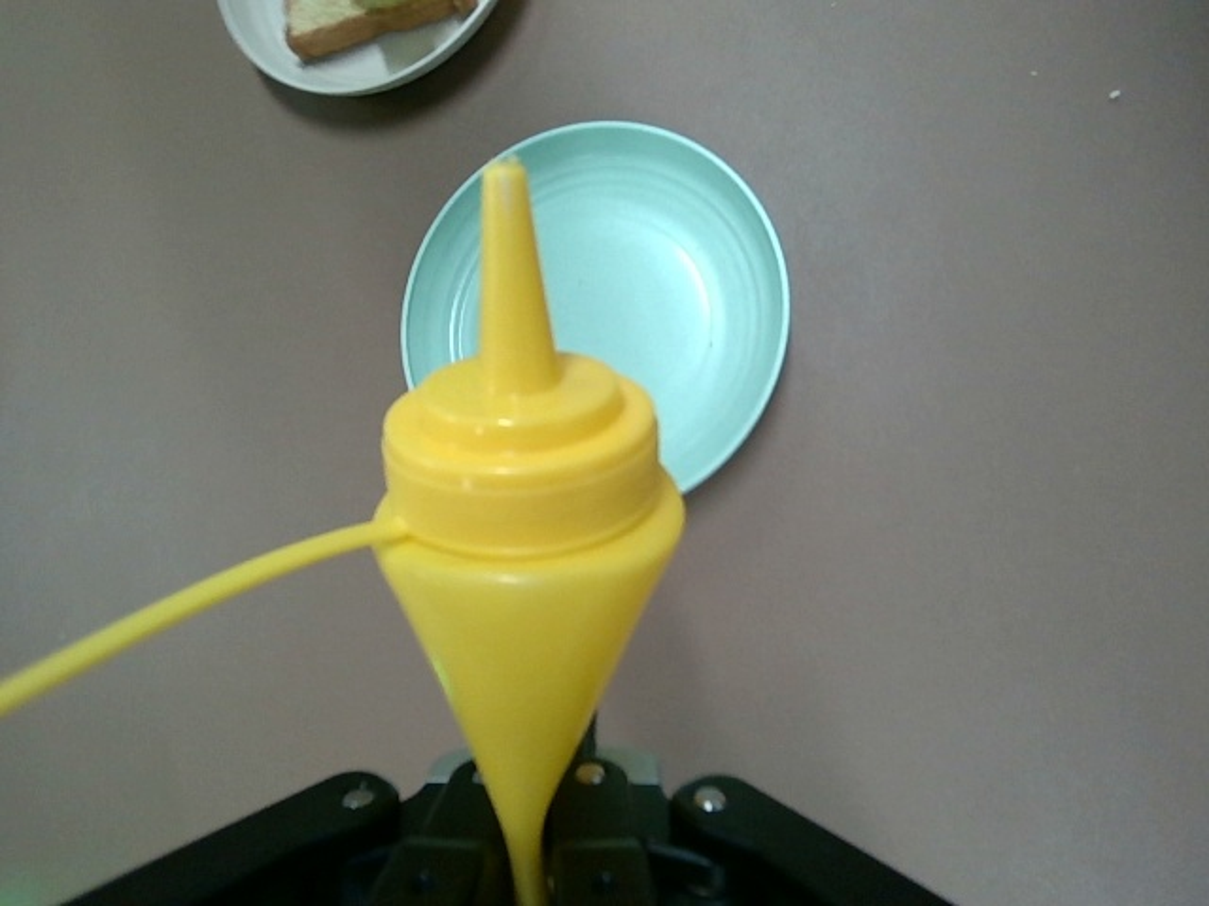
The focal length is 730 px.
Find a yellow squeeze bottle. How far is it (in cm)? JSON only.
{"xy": [535, 504], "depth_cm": 9.8}
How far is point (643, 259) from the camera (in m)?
0.37
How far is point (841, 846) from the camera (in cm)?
9.9
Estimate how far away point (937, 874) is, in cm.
32.4
